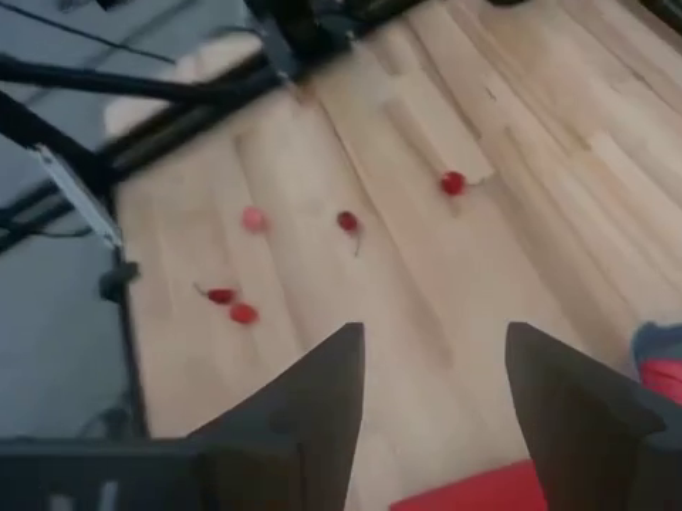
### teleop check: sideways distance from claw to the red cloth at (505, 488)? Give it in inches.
2.9 inches right

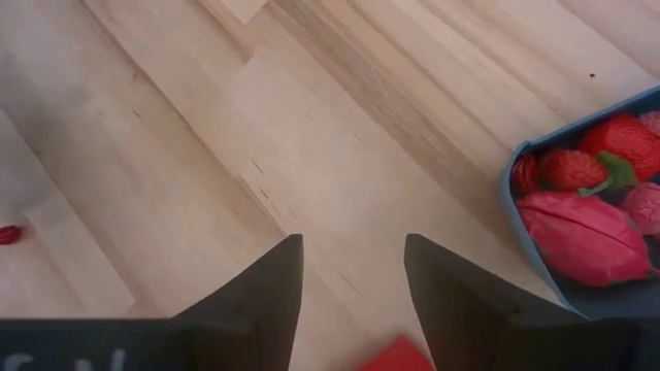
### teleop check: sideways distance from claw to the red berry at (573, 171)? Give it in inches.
5.0 inches right

